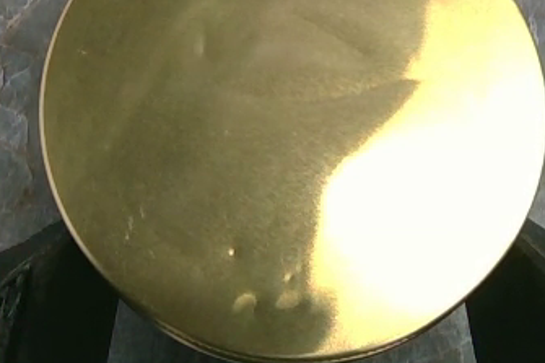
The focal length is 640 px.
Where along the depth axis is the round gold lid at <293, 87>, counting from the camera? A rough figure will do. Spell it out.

one hundred one millimetres

